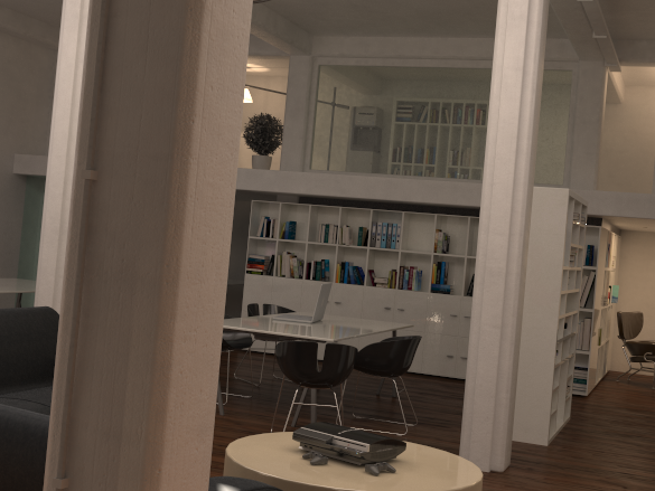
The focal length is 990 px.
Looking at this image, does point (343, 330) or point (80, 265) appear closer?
point (80, 265)

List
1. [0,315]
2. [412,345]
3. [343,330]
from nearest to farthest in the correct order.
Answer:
[0,315]
[412,345]
[343,330]

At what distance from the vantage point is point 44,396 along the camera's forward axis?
7.36 meters

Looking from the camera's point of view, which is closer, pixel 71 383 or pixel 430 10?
pixel 71 383

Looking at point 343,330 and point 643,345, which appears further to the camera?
point 643,345

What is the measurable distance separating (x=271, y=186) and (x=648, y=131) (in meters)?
7.46

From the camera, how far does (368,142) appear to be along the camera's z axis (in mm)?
16320

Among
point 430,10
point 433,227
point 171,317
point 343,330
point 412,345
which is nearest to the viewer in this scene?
point 171,317

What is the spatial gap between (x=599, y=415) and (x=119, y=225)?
10923 millimetres

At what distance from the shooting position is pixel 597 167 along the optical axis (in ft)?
49.0

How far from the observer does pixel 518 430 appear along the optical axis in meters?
10.5

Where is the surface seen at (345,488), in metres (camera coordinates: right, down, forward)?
(0.10, 1.34, 5.53)

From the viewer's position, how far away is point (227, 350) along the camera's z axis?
11334mm

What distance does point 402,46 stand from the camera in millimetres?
15992

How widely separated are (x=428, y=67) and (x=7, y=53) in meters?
7.25

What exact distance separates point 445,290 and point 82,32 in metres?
7.03

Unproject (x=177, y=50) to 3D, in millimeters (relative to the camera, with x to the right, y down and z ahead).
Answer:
(-453, -588, 2979)

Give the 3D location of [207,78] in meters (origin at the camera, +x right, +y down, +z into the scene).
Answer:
(-0.37, -0.52, 3.06)

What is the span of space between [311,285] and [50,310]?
740cm

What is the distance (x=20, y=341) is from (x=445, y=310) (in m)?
8.21

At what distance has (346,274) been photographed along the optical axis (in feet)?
51.7

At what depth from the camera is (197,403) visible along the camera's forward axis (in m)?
3.18

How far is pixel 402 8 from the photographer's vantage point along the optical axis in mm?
14060
